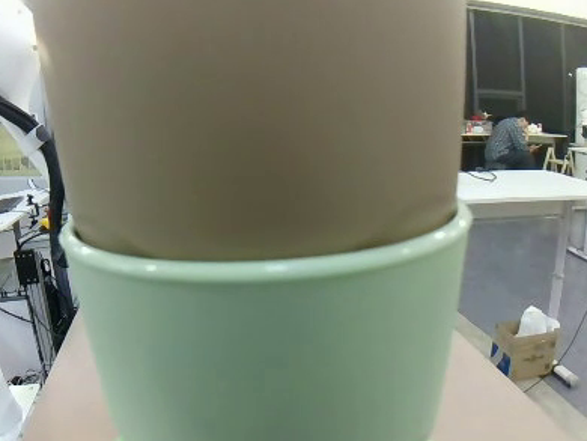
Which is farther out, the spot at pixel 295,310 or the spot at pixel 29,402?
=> My answer is the spot at pixel 29,402.
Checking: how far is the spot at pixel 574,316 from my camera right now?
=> I'd say 2937 millimeters.
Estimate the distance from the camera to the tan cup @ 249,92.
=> Estimated at 63 millimeters.
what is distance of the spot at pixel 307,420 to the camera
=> 76 millimeters or so.
